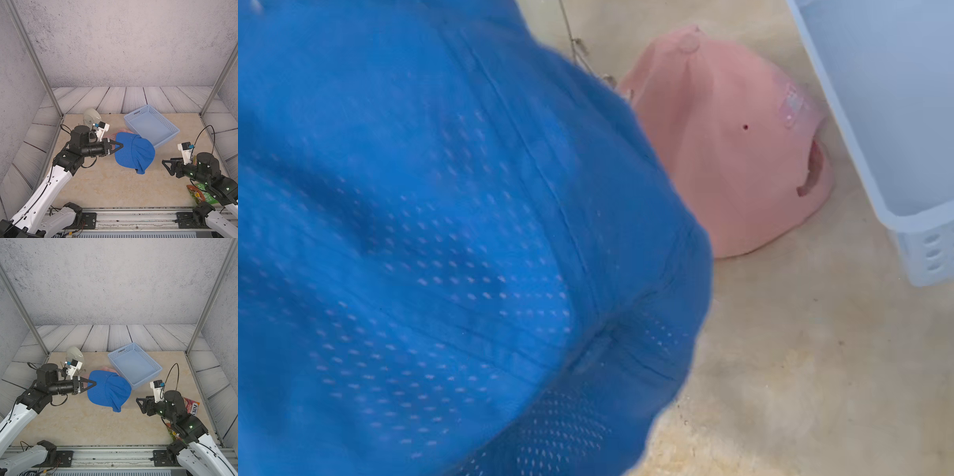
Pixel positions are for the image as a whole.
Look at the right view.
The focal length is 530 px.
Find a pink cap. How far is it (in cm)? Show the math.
Location: (733, 146)
Edges: (677, 30), (794, 227)
Size in pixels = √((794 − 677)² + (227 − 30)²) = 229 px
Real size ≈ 14.8 cm
Depth = focal length × real size / size in pixels = 530 × 14.8 / 229 = 34.3 cm
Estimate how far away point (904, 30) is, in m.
0.401
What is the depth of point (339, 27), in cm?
10.7
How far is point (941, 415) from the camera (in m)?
0.281
